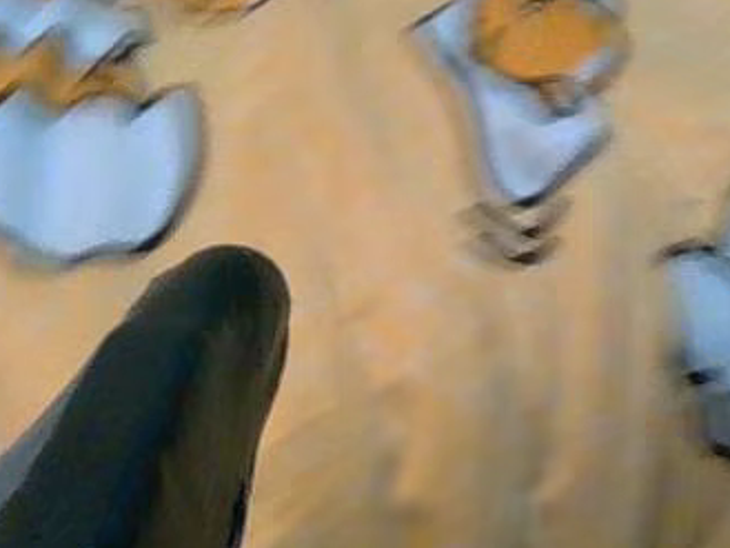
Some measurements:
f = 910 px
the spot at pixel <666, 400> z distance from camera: 38 centimeters
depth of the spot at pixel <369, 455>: 33 centimeters
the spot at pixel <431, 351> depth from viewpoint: 35 centimeters
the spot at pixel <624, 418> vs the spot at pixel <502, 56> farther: The spot at pixel <502, 56>
